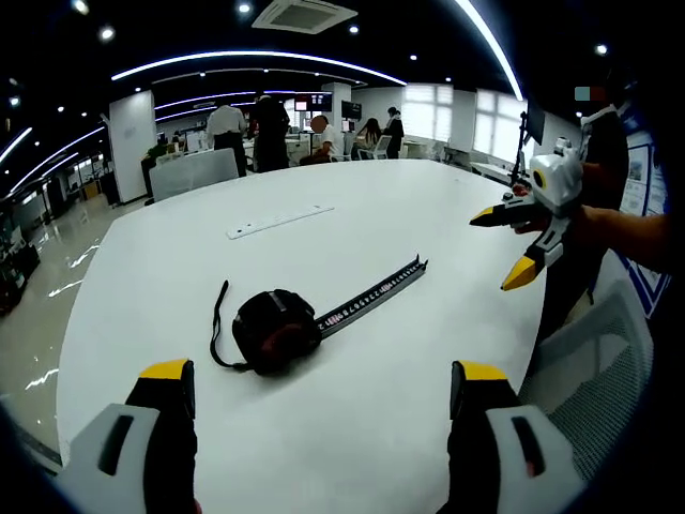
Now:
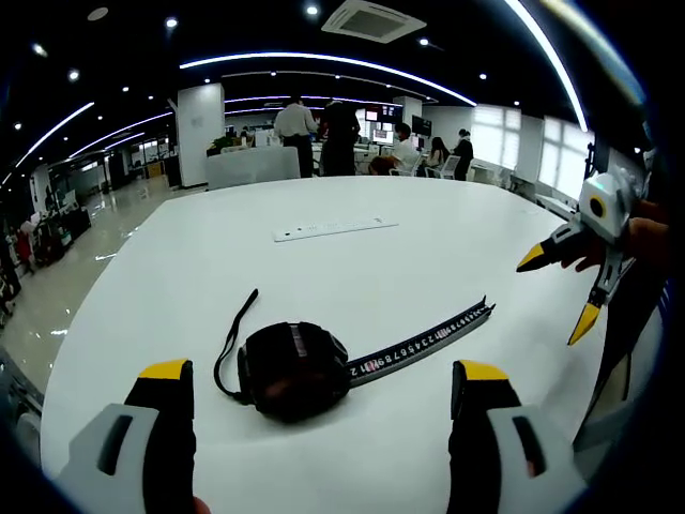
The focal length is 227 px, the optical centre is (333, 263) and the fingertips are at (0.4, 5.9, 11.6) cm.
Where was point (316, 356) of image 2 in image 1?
[292, 310]
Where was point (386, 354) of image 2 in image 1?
[343, 309]
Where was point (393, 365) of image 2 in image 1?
[350, 317]
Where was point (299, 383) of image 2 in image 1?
[283, 335]
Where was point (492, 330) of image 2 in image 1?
[429, 282]
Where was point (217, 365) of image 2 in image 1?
[212, 345]
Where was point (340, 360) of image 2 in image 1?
[310, 313]
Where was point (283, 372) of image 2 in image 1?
[271, 329]
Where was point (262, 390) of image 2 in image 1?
[259, 345]
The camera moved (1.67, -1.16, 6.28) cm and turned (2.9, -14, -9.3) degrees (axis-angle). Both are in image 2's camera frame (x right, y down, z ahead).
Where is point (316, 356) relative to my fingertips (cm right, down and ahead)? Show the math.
In image 1: (292, 310)
Lens distortion: too large to triangulate
Depth by eye: about 14.1 cm
Right of the camera: about -1.1 cm
Down from the camera: about 6.2 cm
From the fingertips = (right, down, depth) - fingertips = (-1.1, 6.2, 14.1) - (0.4, 5.9, 11.6) = (-1.5, 0.3, 2.5) cm
Between the fingers? no
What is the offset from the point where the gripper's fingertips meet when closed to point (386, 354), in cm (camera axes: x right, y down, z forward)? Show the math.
In image 1: (343, 309)
Lens distortion: too large to triangulate
Depth by eye: about 21.8 cm
Right of the camera: about 5.6 cm
Down from the camera: about 9.6 cm
From the fingertips = (right, down, depth) - fingertips = (5.6, 9.6, 21.8) - (0.4, 5.9, 11.6) = (5.2, 3.7, 10.2) cm
Between the fingers? no
